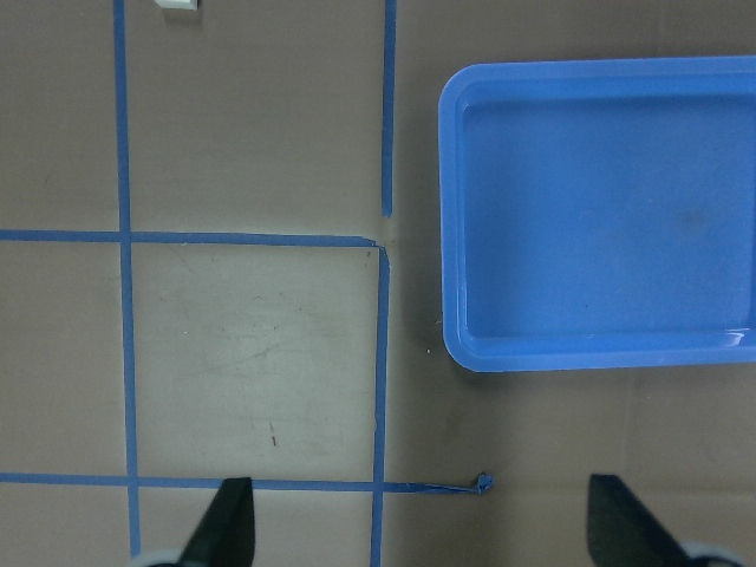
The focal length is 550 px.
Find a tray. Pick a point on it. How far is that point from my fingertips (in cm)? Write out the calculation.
Where the fingertips would meet: pixel (423, 482), depth ≈ 16.0 cm
Tray: pixel (599, 177), depth ≈ 50.0 cm
Forward = object depth − fingertip depth = 50.0 − 16.0 = 34.0 cm
Right of the fingertips ≈ 18.7 cm
Down from the fingertips ≈ -15.6 cm
Total distance = √(forward² + right² + down²) = √(34.0² + 18.7² + (-15.6)²) = 41.8 cm
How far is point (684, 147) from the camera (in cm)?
49.6
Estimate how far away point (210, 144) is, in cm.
50.0
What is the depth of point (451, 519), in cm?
54.3
